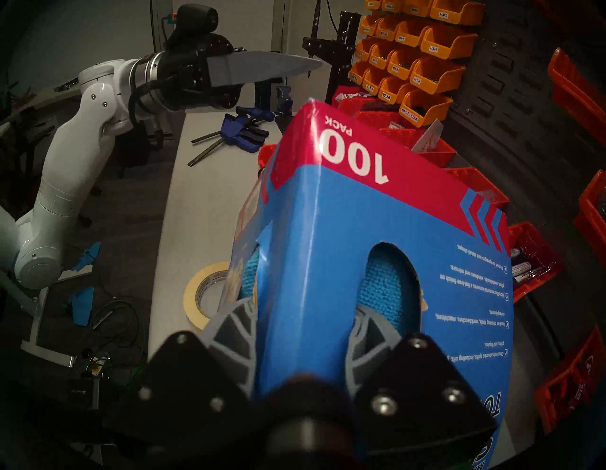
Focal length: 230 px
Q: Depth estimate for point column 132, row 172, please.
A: 1.923 meters
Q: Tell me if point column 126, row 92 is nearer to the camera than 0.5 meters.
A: yes
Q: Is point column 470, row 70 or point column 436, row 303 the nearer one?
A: point column 436, row 303
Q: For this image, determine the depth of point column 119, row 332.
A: 1.040 meters
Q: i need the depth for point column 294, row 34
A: 1.739 meters
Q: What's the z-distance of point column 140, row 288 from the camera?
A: 1.213 meters
